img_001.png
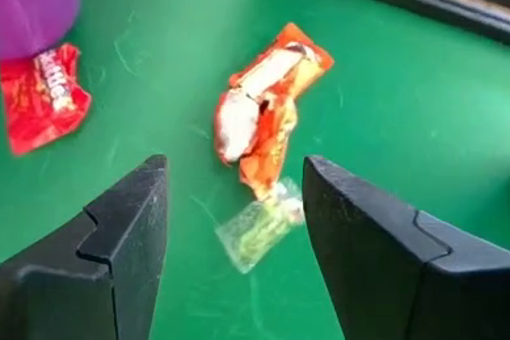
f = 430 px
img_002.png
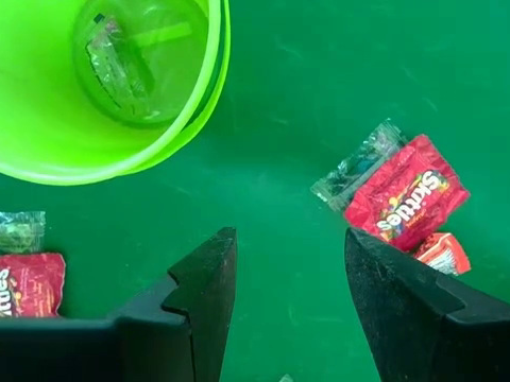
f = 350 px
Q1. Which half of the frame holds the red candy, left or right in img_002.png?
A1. right

